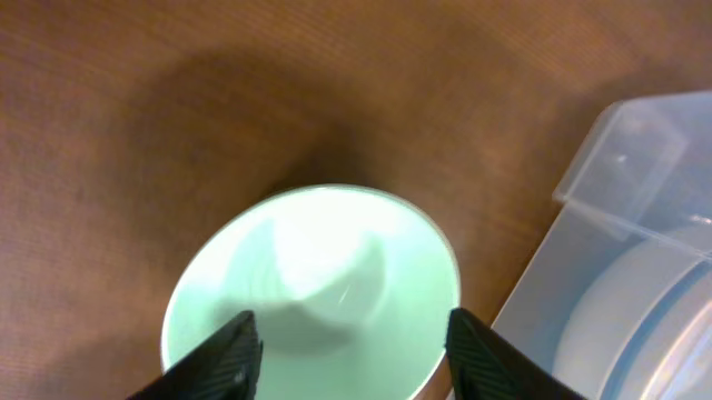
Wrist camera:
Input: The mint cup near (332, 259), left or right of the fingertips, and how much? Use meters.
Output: About 0.012 meters left.
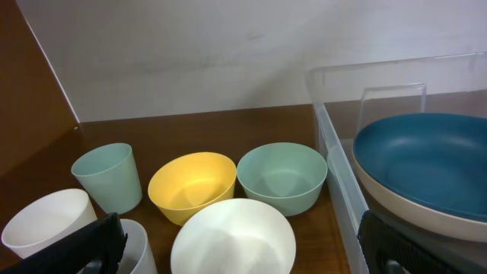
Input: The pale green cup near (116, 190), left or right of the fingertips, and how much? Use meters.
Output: About 0.171 meters left.
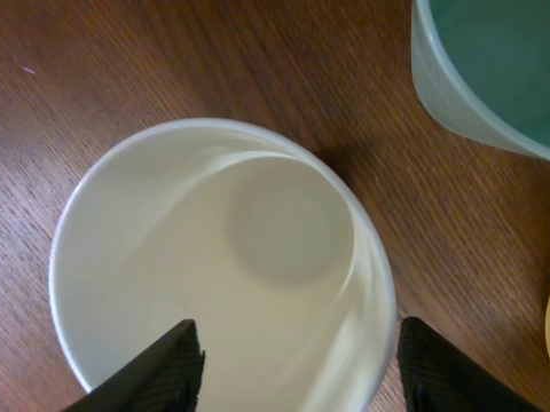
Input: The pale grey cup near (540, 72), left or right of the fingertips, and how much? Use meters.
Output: About 0.089 meters right.
